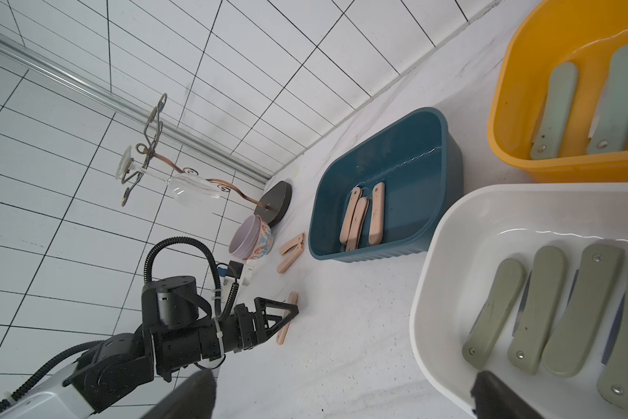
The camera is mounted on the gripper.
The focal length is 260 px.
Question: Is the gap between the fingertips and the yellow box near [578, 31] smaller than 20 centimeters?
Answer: no

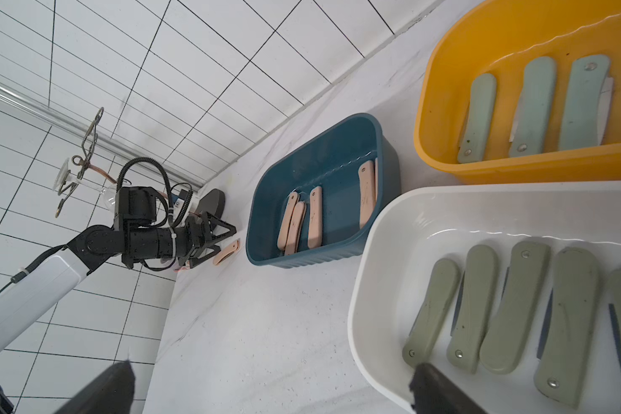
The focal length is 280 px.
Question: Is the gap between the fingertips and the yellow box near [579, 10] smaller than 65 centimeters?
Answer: yes

